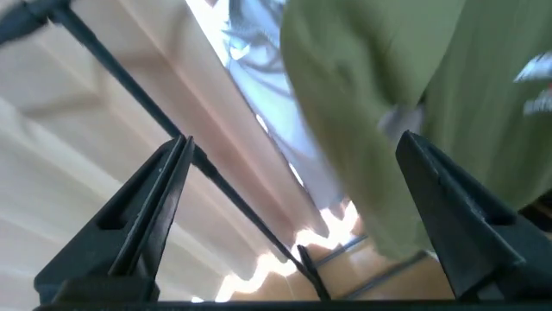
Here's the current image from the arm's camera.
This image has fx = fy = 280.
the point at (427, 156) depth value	13.7 cm
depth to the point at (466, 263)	10.6 cm
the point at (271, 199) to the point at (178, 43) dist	64.2 cm
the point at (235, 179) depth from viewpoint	89.5 cm
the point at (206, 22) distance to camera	55.4 cm
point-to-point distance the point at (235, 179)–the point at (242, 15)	52.4 cm
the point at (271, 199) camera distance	105.9 cm
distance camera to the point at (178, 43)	59.8 cm
